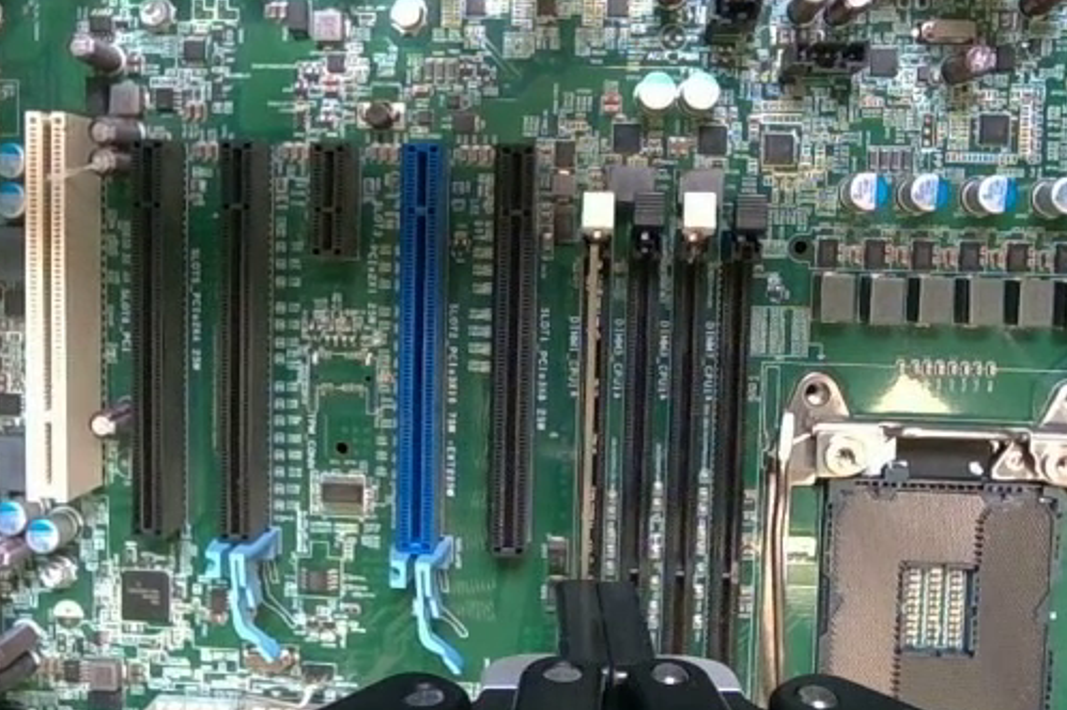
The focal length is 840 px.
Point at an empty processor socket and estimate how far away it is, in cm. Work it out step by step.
Position in the image: (946, 591)
Edges: (823, 601), (1043, 611)
Size in the image = √((1043 − 823)² + (611 − 601)²) = 220 px
Actual size ≈ 4.9 cm
Distance from the camera = focal length × actual size / size in the image = 840 × 4.9 / 220 = 18.7 cm
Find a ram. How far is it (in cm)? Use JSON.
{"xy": [591, 409], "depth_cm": 18.9}
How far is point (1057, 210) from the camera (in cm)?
17.8
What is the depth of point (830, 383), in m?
0.189
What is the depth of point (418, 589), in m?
0.181
